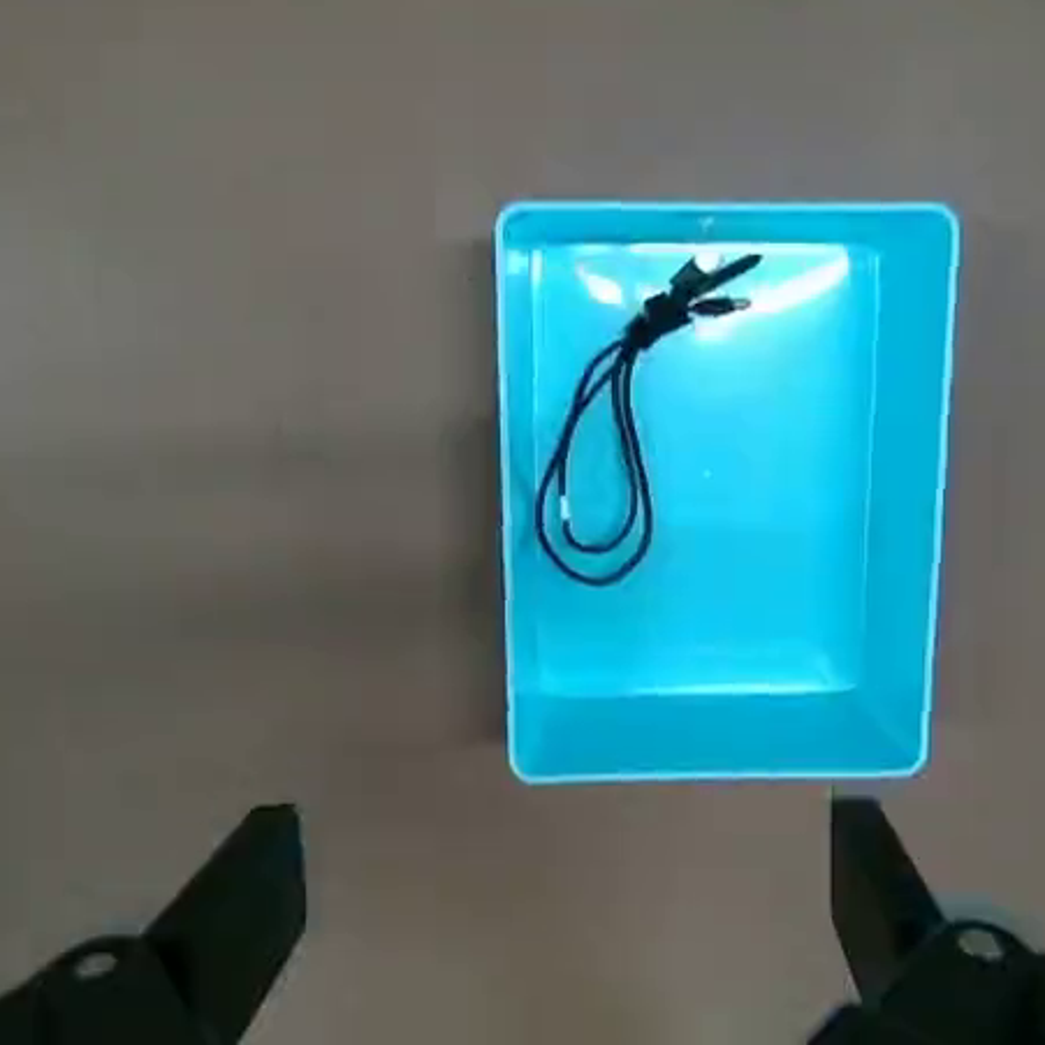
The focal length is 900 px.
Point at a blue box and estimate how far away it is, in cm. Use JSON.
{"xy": [763, 649], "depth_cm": 60.1}
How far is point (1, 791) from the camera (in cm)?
60.6
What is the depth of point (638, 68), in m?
0.538
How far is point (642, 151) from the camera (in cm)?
54.6
